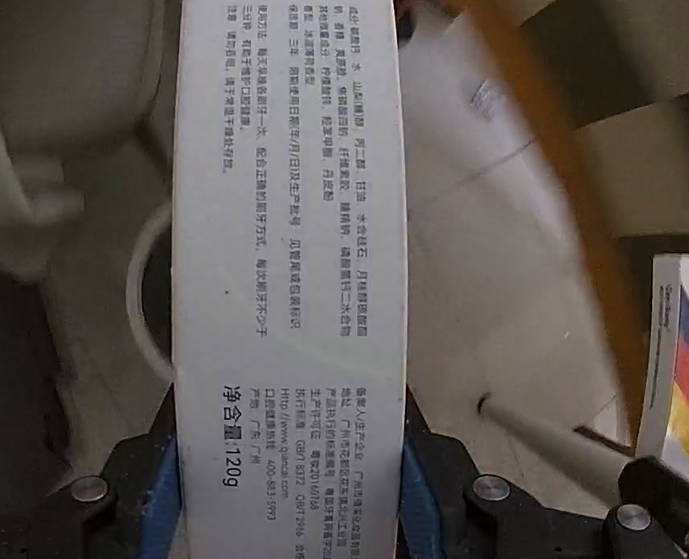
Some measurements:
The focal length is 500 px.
<question>Is the spot at pixel (446, 296) at less than 100 cm from the camera?</question>
<answer>Yes</answer>
<question>What distance is there between the spot at pixel (525, 277) and the spot at pixel (604, 14)? In centimetres, please.</question>
<answer>The real-world distance between the spot at pixel (525, 277) and the spot at pixel (604, 14) is approximately 75.2 cm.</answer>
<question>Which one is more distant from the lens: the spot at pixel (465, 369) or the spot at pixel (297, 108)?</question>
<answer>Between the spot at pixel (465, 369) and the spot at pixel (297, 108), the one lying at greater depth is the spot at pixel (465, 369).</answer>
<question>Determine whether the spot at pixel (604, 14) is located at a distance greater than 50 cm from the camera.</question>
<answer>No</answer>
<question>What's the depth of the spot at pixel (594, 174) in this frame? In centimetres, please.</question>
<answer>The range from the camera to the spot at pixel (594, 174) is 27.3 cm.</answer>
